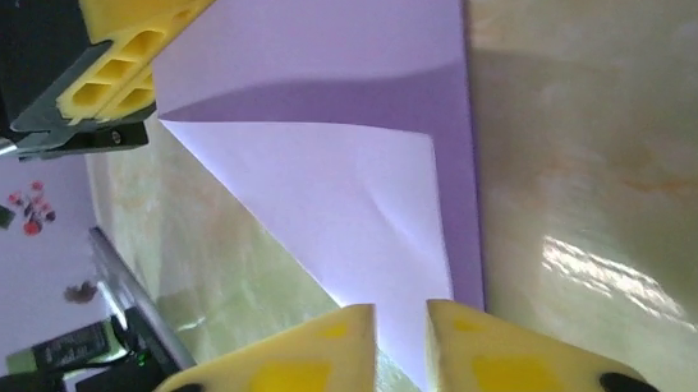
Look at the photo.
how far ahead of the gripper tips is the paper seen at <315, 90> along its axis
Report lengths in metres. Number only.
0.081
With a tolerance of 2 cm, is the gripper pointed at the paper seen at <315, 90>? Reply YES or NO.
NO
